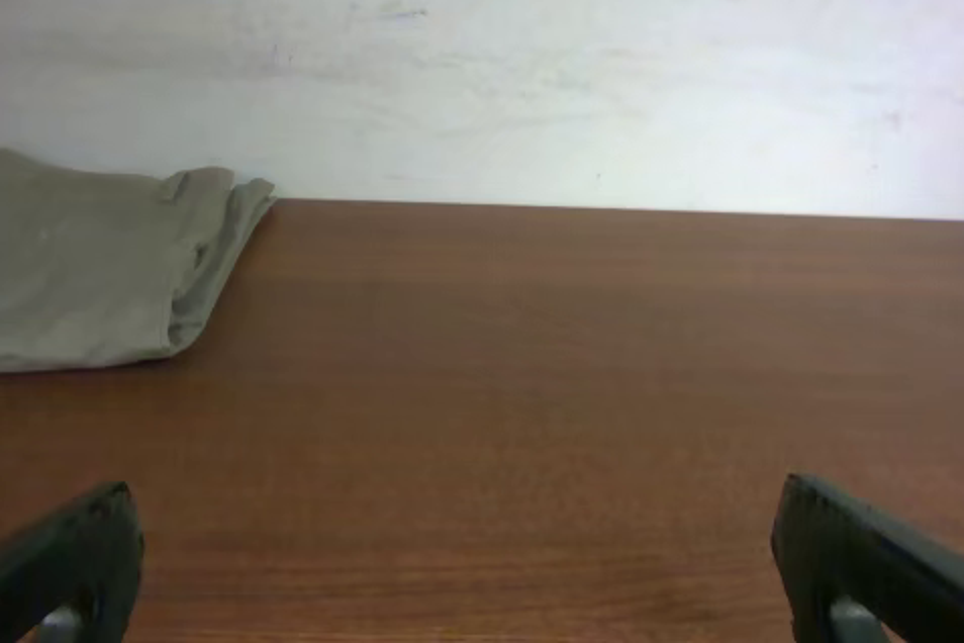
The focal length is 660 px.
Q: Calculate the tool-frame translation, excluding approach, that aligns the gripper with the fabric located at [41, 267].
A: Left by 28.6 cm, then down by 11.4 cm
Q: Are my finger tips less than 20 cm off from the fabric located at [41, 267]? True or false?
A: False
